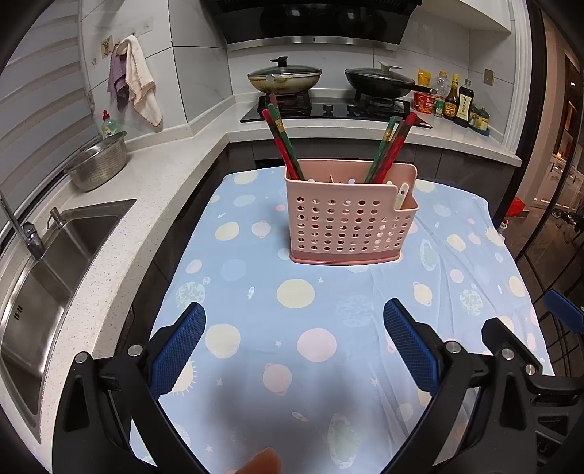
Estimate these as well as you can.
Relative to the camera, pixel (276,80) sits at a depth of 70.3 centimeters.
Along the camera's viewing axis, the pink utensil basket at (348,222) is 28.8 centimeters out.
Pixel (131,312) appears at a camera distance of 27.2 centimeters.
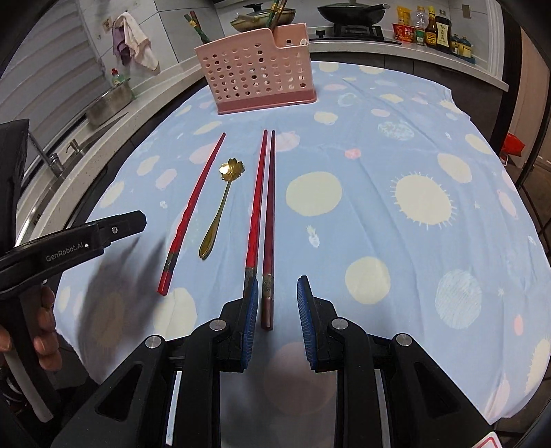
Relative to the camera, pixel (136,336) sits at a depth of 14.0 centimeters.
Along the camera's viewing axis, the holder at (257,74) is 27.6 centimeters out.
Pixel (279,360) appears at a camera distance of 11.7 centimeters.
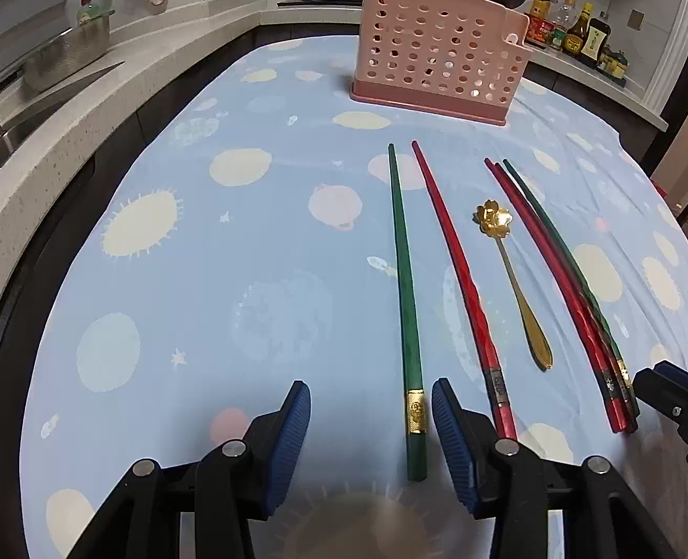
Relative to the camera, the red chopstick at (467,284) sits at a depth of 16.9 centimeters.
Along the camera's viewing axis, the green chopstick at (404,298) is 16.3 centimeters out.
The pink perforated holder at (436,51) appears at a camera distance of 25.3 centimeters.
